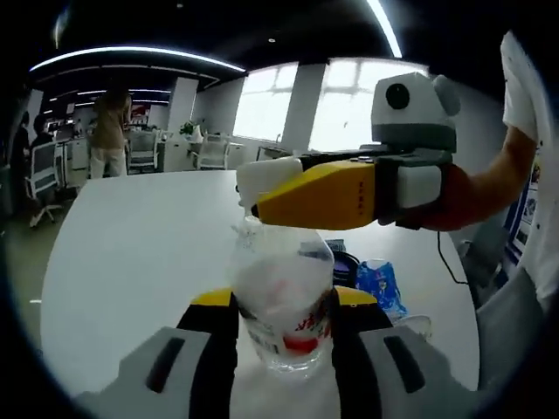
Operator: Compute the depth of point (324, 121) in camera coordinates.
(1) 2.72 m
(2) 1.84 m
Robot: (1) 2.72 m
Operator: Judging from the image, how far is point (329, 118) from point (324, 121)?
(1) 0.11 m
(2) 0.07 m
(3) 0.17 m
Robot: (1) 0.11 m
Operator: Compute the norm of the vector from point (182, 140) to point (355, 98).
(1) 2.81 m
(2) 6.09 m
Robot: (1) 2.81 m
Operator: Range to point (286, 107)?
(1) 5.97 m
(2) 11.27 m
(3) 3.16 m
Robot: (3) 3.16 m
